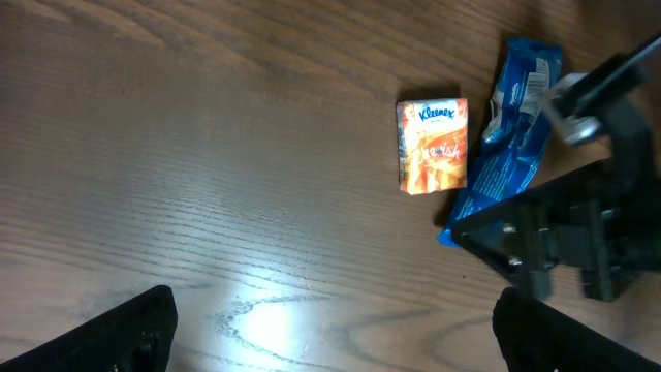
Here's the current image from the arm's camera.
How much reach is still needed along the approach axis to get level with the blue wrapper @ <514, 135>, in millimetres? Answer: Roughly 202 millimetres ahead of the tips.
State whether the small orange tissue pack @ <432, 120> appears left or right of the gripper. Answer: right
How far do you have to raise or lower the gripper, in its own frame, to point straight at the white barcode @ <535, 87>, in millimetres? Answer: Move the gripper 25 millimetres up.
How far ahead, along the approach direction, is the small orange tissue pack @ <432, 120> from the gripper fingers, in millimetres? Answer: 187 millimetres along the approach axis.
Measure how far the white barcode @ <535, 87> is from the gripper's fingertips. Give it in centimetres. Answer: Estimated at 27.2 centimetres.
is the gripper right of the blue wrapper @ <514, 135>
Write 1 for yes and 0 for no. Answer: 0
